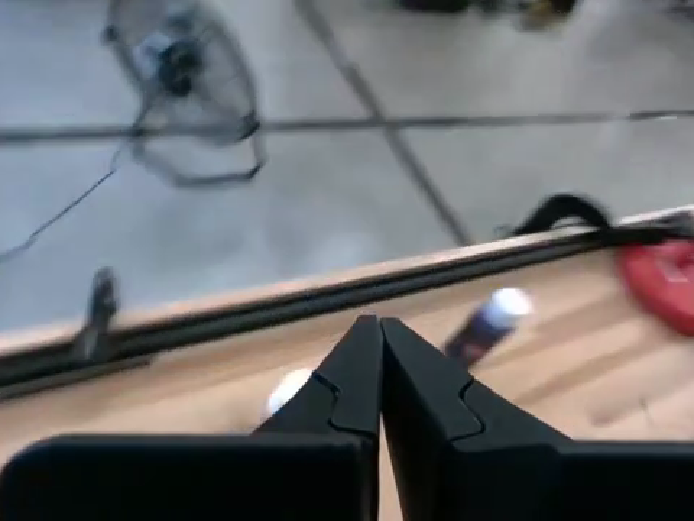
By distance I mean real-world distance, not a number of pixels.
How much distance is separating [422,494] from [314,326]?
14.12 inches

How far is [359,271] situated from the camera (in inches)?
18.24

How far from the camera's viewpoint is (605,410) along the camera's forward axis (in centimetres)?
46.2

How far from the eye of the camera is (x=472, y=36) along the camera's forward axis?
10.480 feet

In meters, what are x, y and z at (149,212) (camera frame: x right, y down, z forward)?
(-0.649, -0.159, 1.515)

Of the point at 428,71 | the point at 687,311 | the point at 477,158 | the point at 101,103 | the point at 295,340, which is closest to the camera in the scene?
the point at 295,340

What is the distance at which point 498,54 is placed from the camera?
122.90 inches

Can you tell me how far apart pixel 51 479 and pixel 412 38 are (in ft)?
10.587

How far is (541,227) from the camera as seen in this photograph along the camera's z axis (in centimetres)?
63.3

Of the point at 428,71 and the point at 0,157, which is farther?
the point at 428,71

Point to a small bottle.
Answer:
(288, 390)

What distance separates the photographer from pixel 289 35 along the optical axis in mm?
2495

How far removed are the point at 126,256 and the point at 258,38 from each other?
1.526 metres

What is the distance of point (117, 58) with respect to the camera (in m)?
1.960

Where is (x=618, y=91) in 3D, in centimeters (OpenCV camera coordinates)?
(188.8, -117.5, 330.6)

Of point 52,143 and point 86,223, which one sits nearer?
point 86,223

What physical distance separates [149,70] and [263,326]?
1.324 metres

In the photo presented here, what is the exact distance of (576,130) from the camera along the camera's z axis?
2.744 metres
